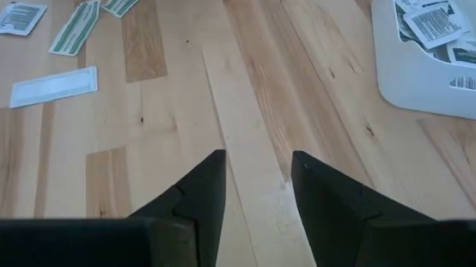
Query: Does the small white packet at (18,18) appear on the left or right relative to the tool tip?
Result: left
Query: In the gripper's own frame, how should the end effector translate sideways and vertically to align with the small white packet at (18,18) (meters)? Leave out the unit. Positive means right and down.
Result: [-0.289, -0.044]
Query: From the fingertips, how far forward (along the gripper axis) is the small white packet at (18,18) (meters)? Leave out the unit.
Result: 0.277
